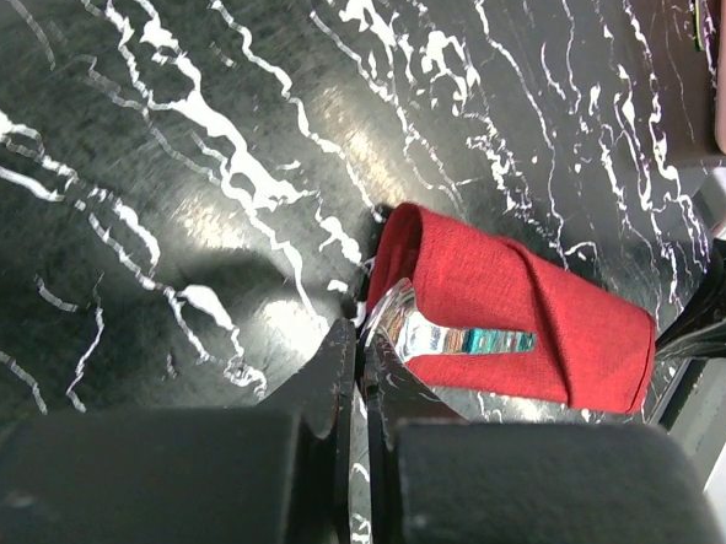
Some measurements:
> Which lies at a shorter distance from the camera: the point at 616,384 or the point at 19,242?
the point at 19,242
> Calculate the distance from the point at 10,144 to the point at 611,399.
about 38.0 centimeters
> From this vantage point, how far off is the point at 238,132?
about 20.7 centimeters
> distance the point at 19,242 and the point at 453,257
about 18.5 centimeters
